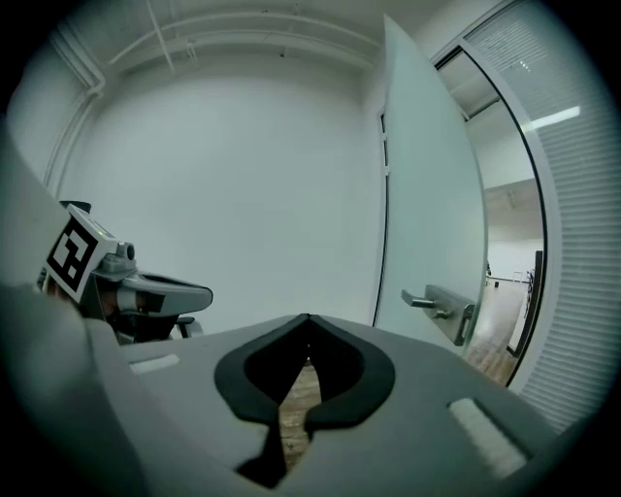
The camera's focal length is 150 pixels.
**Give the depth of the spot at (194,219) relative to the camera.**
0.787 meters.

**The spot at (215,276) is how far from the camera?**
Close to 0.821 meters.

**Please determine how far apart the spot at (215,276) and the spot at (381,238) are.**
That's roughly 1.110 meters.

